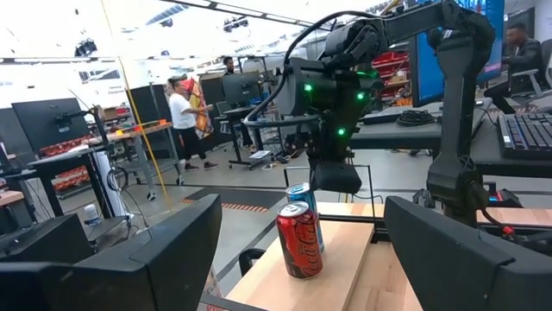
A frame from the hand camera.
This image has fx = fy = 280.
<question>If I drew a straight line from pixel 510,135 to pixel 216,262, how long would it be? (Unit: m) Digits only.</question>
<answer>2.00</answer>
<question>Quick one: depth of pixel 494,249? (Unit: m) Digits only.</question>
<answer>0.06</answer>
<question>For this photo, is pixel 304,15 or pixel 479,42 closer to the camera?</question>
<answer>pixel 479,42</answer>
